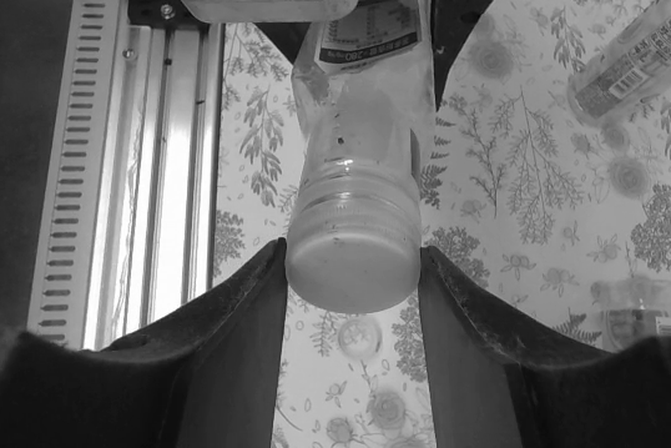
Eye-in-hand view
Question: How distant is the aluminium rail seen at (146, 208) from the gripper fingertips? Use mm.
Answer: 301

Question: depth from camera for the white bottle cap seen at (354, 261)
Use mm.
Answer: 133

